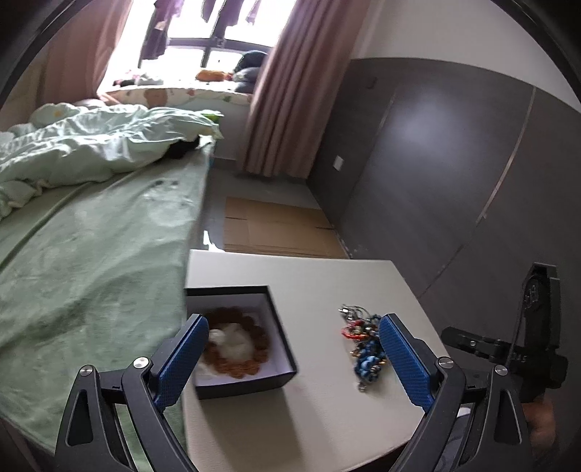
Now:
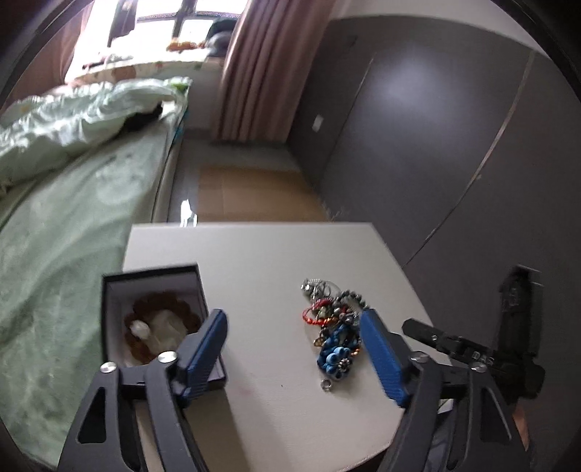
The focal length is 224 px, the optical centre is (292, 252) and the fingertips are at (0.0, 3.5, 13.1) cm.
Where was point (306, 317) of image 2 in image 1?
[344, 333]
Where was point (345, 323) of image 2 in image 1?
[375, 339]
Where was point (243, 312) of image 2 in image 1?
[293, 327]
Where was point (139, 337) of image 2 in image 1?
[216, 343]
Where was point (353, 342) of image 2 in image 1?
[381, 354]
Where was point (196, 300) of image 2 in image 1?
[258, 317]
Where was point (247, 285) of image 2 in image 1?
[296, 306]
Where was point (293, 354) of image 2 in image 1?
[334, 361]
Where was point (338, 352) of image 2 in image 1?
[371, 360]
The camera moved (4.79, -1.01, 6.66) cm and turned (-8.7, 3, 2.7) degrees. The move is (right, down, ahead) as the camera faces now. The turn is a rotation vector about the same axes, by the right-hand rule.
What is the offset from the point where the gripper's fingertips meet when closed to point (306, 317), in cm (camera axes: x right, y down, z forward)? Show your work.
Same point in image 1: (344, 333)
Lens distortion: too large to triangulate
Depth by eye ≈ 25.4 cm
Right of the camera ≈ 1.6 cm
Down from the camera ≈ 7.6 cm
From the fingertips = (right, down, depth) − fingertips = (1.6, 7.6, 25.4) − (0.0, 3.5, 13.1) = (1.6, 4.1, 12.3) cm
Is that point where the fingertips would close? no
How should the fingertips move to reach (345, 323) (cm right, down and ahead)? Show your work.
Same point in image 1: (375, 339)
Lens distortion: too large to triangulate
Depth by eye ≈ 26.0 cm
Right of the camera ≈ 6.5 cm
Down from the camera ≈ 8.7 cm
From the fingertips = (right, down, depth) − fingertips = (6.5, 8.7, 26.0) − (0.0, 3.5, 13.1) = (6.5, 5.2, 12.9) cm
Is that point where the fingertips would close? no
